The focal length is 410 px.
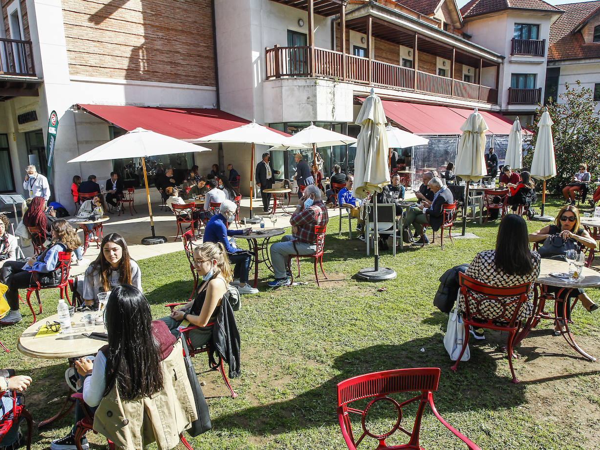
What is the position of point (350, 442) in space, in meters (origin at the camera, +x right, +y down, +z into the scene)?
(0.25, 1.09, 2.06)

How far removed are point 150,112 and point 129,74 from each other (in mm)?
1571

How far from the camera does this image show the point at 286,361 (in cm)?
413

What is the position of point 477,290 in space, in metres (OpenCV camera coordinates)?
(1.57, 0.58, 3.66)

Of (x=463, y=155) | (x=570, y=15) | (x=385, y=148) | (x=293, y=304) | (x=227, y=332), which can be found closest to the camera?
(x=227, y=332)

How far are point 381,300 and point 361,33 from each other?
17.1m

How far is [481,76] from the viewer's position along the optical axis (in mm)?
29081

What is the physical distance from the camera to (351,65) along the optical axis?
53.5ft

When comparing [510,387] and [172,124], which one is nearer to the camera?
[510,387]

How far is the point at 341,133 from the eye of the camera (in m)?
16.8

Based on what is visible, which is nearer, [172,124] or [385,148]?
[385,148]

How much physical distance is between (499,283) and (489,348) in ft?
3.37

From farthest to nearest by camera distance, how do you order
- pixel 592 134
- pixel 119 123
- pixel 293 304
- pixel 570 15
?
pixel 570 15, pixel 592 134, pixel 119 123, pixel 293 304

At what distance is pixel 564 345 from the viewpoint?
4.33 metres

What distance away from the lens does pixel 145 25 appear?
43.0ft

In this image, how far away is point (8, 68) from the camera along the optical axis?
1113 centimetres

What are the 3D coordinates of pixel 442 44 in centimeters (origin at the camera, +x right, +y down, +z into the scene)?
(747, -949, 2178)

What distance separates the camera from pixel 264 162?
13.1m

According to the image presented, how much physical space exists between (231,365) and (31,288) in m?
3.27

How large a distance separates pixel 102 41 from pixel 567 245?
42.7ft

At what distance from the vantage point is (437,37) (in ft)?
66.9

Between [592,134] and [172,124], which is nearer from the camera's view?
[172,124]

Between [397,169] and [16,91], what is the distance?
1344cm
